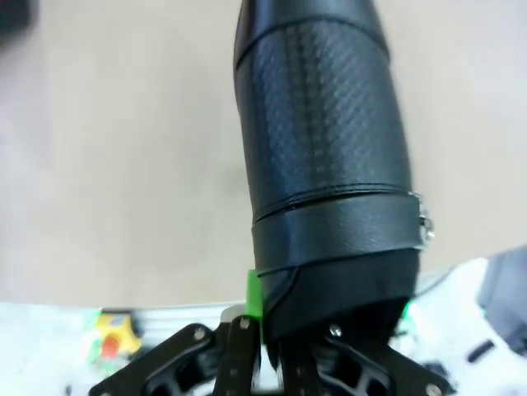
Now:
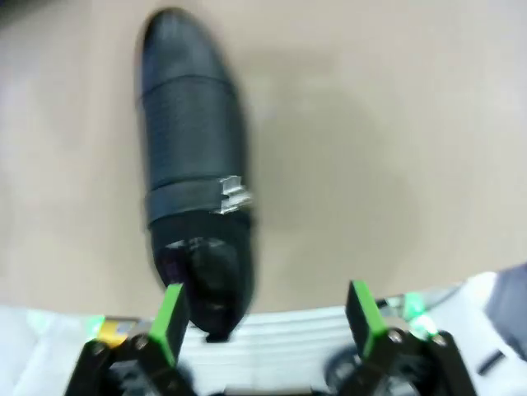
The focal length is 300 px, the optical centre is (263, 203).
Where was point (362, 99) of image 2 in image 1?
hidden
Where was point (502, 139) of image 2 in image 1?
[469, 118]
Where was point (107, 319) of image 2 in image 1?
[103, 312]
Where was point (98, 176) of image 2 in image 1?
[71, 180]
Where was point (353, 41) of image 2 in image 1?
hidden
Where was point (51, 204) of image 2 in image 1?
[36, 207]
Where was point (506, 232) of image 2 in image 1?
[485, 216]
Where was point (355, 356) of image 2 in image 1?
hidden
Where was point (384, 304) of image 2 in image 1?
hidden
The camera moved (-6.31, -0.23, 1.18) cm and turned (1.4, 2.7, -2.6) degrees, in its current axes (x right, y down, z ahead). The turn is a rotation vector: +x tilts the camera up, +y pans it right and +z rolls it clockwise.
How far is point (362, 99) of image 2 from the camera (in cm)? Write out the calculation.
Match in image 1: hidden, so can't triangulate
Depth by eye ≈ 25.1 cm
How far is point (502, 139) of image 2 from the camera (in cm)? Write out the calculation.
Match in image 1: (469, 118)
Lens distortion: too large to triangulate
Depth by eye ≈ 26.8 cm
